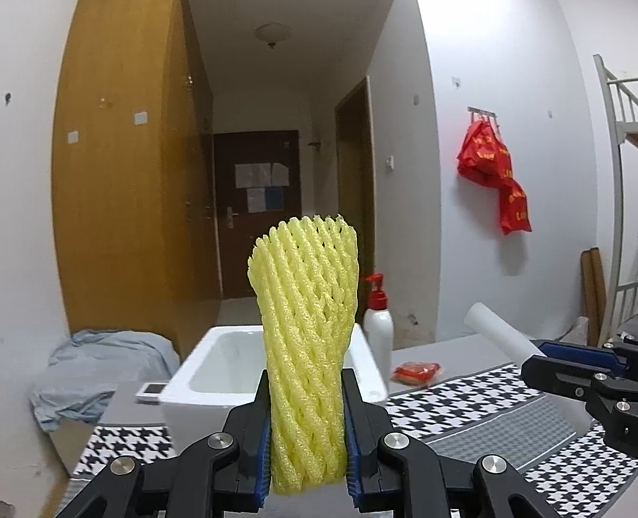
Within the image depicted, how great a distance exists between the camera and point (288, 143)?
12.588 feet

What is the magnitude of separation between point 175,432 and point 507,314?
1.904m

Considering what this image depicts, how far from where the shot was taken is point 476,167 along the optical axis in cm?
137.5

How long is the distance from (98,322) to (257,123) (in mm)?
3158

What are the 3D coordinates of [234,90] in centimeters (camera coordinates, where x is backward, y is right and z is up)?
(-351.9, -100.3, 209.2)

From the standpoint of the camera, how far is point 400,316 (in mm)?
1962

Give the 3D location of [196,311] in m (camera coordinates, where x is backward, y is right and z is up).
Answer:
(-2.018, -0.809, -0.334)

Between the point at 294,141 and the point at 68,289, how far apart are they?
320.4 centimetres

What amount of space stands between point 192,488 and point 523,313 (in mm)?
2101

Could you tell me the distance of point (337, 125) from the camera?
2864mm

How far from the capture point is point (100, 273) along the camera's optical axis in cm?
125.1

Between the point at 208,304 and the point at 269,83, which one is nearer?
the point at 208,304

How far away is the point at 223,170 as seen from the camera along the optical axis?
12.180ft

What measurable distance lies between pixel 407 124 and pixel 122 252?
161.0cm

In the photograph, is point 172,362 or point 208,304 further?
point 208,304

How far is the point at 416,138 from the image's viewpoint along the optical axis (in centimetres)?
162.2

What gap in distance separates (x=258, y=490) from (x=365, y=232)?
2746mm

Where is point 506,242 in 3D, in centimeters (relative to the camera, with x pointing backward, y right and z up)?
(-158.6, 103.5, 11.8)

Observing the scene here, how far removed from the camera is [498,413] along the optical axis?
0.400 m

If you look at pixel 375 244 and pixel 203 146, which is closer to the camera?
pixel 375 244

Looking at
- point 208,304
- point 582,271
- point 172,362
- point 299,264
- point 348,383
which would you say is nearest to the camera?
point 348,383

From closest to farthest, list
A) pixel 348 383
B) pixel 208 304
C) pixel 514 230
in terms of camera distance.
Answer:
1. pixel 348 383
2. pixel 514 230
3. pixel 208 304

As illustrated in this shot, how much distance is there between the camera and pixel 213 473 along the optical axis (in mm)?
62
